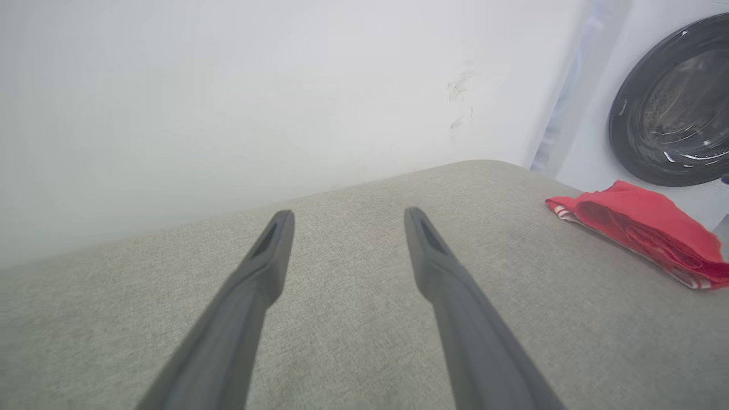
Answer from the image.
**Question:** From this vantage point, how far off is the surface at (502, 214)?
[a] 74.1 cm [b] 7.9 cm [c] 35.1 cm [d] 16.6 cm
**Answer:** c

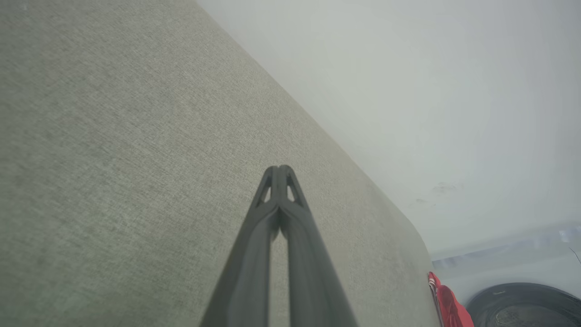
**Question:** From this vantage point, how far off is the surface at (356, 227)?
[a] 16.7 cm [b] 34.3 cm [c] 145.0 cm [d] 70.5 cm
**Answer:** b

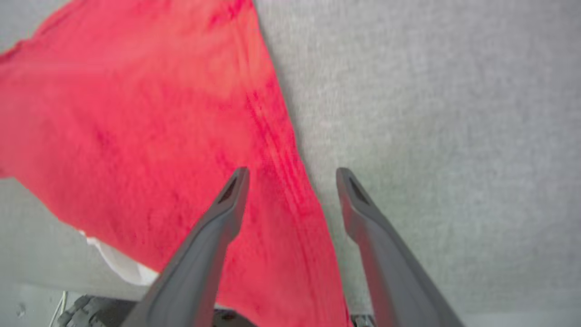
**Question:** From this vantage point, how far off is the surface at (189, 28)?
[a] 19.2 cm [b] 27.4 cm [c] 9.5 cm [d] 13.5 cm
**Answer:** d

